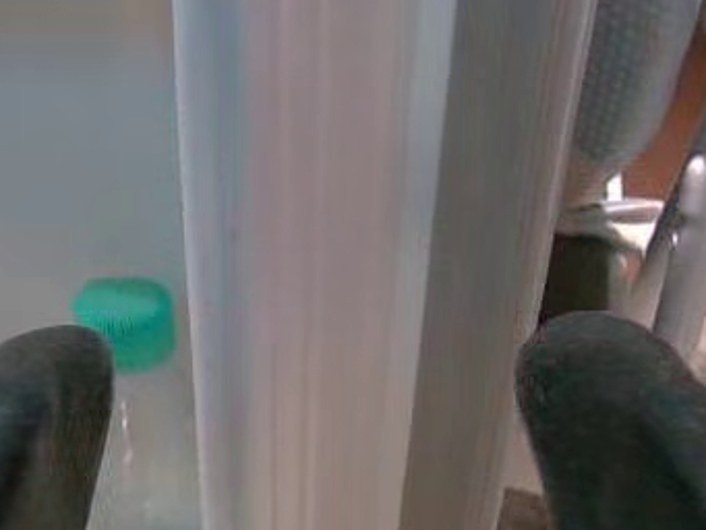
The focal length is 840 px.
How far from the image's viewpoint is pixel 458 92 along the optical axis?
19.0 centimetres

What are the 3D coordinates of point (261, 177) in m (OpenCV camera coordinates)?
(-0.017, -0.016, 0.152)

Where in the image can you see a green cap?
(129, 317)

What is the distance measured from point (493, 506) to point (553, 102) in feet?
0.40

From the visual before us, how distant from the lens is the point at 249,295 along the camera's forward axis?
15.9cm

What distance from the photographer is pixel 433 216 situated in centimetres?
20.4

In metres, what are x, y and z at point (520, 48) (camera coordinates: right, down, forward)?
(0.035, -0.046, 0.187)

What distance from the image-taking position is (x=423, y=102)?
7.50 inches

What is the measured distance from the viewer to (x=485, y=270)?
0.21m

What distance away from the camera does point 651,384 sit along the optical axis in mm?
82

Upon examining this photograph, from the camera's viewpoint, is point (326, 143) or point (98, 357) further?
point (326, 143)

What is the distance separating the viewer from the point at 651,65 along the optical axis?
0.39 meters

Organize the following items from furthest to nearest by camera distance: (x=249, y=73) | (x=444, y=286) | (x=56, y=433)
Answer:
(x=444, y=286), (x=249, y=73), (x=56, y=433)

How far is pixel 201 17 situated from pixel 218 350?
64 millimetres

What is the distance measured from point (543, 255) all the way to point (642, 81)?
219 millimetres

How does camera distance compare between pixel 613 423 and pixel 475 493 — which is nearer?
pixel 613 423

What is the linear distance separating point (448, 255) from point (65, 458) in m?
0.14

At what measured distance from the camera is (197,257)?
0.495 feet
